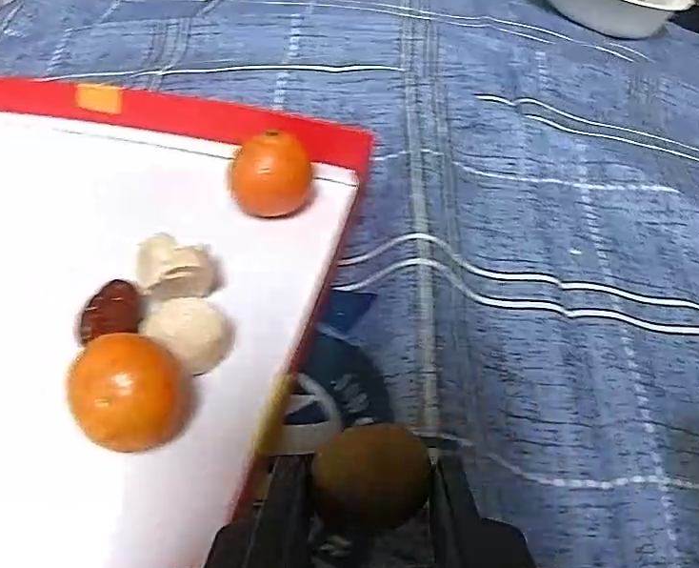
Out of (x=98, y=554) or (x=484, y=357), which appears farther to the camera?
(x=484, y=357)

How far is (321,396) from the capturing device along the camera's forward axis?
174 millimetres

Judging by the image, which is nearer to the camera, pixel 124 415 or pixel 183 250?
pixel 124 415

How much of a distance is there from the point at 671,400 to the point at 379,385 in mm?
107

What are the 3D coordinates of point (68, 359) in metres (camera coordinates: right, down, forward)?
(-0.089, 0.023, 0.170)

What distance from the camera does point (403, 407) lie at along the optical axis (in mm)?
154

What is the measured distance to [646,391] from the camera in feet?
0.594

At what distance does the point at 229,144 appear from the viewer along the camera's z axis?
247mm

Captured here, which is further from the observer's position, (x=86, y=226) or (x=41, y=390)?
(x=86, y=226)

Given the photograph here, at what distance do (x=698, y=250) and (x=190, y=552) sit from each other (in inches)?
9.66

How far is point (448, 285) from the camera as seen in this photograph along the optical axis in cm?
19.5

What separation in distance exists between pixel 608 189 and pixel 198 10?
296 millimetres

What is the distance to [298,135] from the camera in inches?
9.27

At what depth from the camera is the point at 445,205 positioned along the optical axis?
23.4 cm

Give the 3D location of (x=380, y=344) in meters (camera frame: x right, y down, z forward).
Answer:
(0.009, 0.018, 0.176)

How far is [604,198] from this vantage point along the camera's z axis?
0.257m

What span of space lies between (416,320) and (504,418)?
0.040 meters
